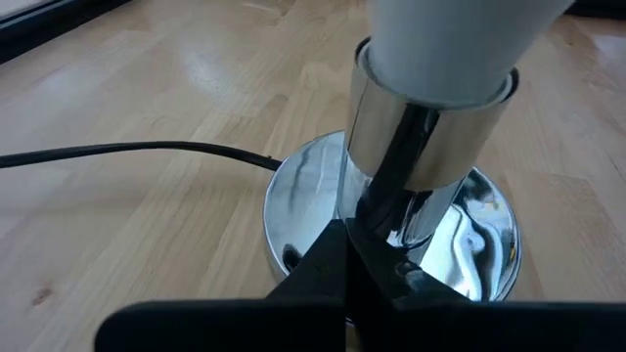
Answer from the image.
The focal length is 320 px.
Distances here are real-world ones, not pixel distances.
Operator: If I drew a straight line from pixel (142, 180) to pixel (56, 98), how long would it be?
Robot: 10.5 centimeters.
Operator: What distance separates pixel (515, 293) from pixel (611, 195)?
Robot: 9.2 centimeters.
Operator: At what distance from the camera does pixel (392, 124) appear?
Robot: 7.1 centimeters.
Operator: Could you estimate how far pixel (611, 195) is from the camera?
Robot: 16.2 centimeters.
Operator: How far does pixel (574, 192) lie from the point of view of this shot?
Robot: 16.3 centimeters.
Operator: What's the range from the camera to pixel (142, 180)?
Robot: 15.5 centimeters.
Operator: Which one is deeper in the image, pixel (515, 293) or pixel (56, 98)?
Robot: Pixel (56, 98).
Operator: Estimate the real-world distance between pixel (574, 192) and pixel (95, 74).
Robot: 30.7 centimeters.
